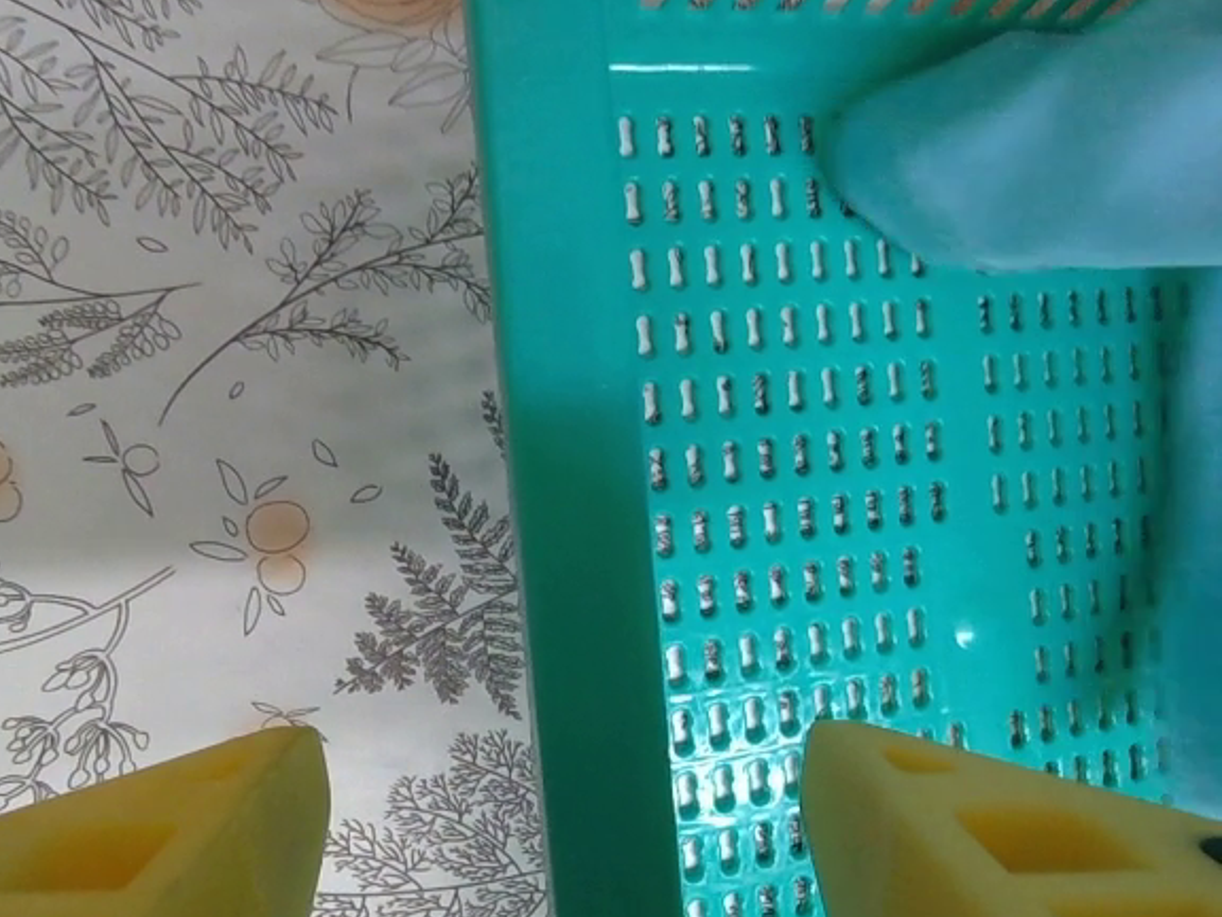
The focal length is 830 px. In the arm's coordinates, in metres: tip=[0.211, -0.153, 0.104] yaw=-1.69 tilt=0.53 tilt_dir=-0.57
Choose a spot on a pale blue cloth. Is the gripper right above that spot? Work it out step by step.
Pale blue cloth: at (1044, 149)
Where the gripper would land: (566, 760)
Gap right in the image ≈ 0.109 m
Gap up in the image ≈ 0.094 m
Image right, in the arm's axes = (cos(yaw), sin(yaw)) = (cos(-1.69), sin(-1.69)) = (-0.119, -0.993)
Image up, in the arm's axes = (-sin(yaw), cos(yaw)) = (0.993, -0.119)
Move = gap right × image right + gap up × image up = 0.109 × (-0.119, -0.993) + 0.094 × (0.993, -0.119) = (0.080, -0.119) m
Goal = tip + move = (0.211, -0.153) + (0.080, -0.119) = (0.291, -0.272) m
Distance to move = √(0.080² + (-0.119)²) = 0.143 m
Lined up (within 0.02 m)? 0.143 ≥ 0.02, so no
